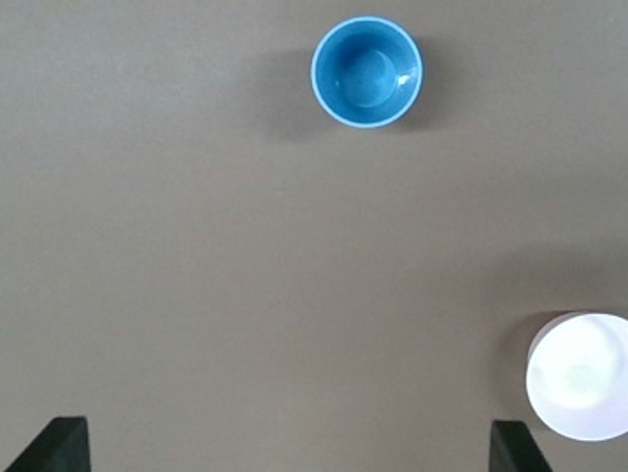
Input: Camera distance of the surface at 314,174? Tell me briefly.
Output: Depth: 62.2 centimeters.
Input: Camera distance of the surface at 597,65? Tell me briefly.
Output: Depth: 58.6 centimeters.
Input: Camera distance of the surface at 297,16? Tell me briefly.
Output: Depth: 59.6 centimeters.
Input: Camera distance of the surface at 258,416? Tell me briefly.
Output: Depth: 66.9 centimeters.
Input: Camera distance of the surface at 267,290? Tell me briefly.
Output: Depth: 64.5 centimeters.
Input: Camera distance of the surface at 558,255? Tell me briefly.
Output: Depth: 62.1 centimeters.
